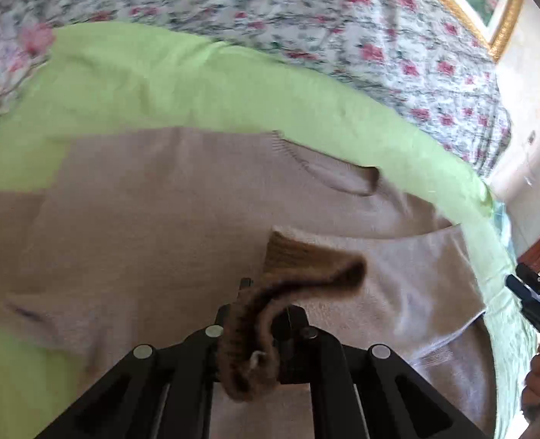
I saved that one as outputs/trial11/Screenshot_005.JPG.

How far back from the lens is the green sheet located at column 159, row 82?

roughly 24.6 cm

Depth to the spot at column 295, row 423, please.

roughly 12.2 cm

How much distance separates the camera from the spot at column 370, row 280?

roughly 22.3 cm

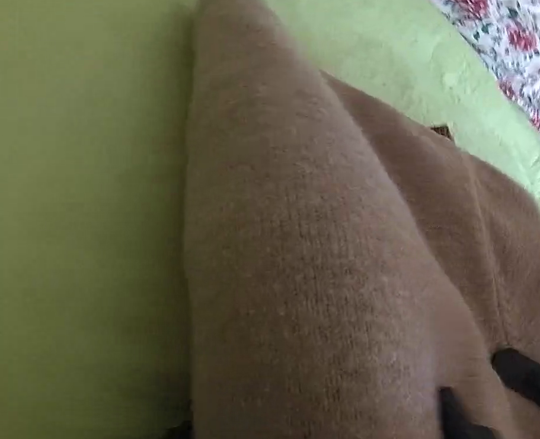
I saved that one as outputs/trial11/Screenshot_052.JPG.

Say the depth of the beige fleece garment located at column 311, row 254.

roughly 8.5 cm

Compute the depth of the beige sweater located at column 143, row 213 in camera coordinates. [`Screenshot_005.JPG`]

roughly 17.4 cm

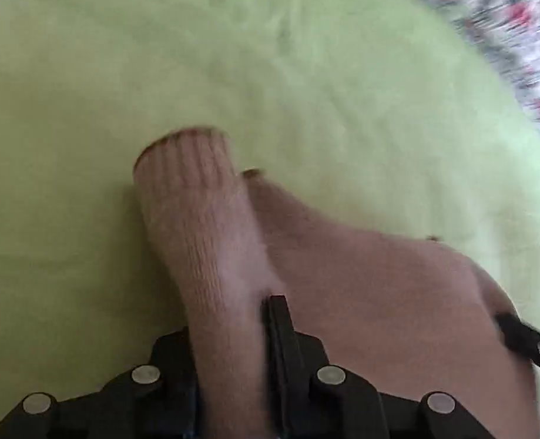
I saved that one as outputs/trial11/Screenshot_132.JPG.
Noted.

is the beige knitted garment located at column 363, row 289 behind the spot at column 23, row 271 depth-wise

yes

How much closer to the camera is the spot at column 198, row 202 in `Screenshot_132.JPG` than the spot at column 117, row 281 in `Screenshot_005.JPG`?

2.3 cm

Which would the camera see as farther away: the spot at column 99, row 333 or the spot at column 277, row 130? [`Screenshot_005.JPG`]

the spot at column 277, row 130

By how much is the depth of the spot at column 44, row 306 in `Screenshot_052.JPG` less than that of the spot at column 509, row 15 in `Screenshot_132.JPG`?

21.1 cm

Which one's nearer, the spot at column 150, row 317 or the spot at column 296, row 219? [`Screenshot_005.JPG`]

the spot at column 150, row 317

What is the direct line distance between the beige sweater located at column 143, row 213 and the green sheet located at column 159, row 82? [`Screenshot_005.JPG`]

roughly 19.3 cm

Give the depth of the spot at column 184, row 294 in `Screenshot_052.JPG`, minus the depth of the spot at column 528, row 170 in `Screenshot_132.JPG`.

-35.9 cm

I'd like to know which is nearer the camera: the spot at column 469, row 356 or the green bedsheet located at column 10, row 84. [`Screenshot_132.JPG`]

the green bedsheet located at column 10, row 84

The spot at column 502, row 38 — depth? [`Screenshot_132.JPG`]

roughly 33.3 cm

